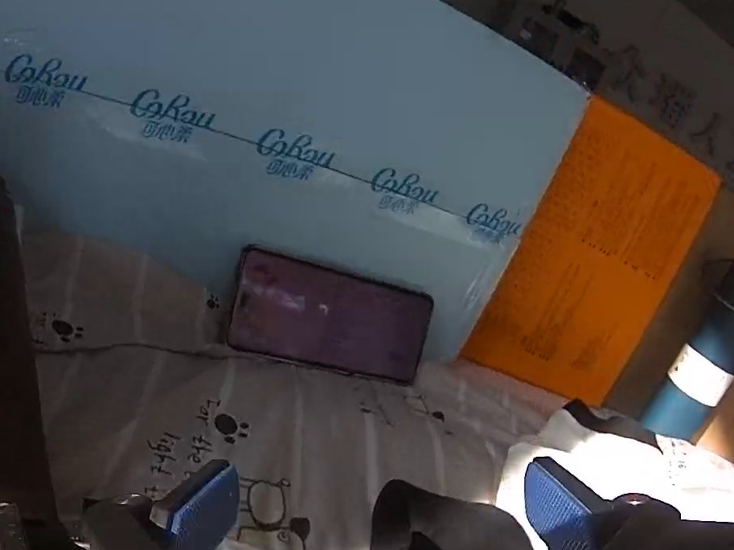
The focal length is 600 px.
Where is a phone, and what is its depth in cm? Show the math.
Position in the image: (329, 325)
Opposite edges: (316, 366), (339, 271)
Span in the image = √((339 - 316)² + (366 - 271)²) = 98 px
Physical span ≈ 7.1 cm
Depth = focal length · physical span / span in the image = 600 · 7.1 / 98 = 43.5 cm
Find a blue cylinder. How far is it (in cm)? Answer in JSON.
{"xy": [715, 349], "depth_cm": 52.6}
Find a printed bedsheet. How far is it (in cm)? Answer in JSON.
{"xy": [301, 413], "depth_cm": 34.8}
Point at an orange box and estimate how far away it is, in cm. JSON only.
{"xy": [607, 244], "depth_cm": 55.1}
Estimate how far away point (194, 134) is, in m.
0.354
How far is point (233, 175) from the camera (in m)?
0.376
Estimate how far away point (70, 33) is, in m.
0.293
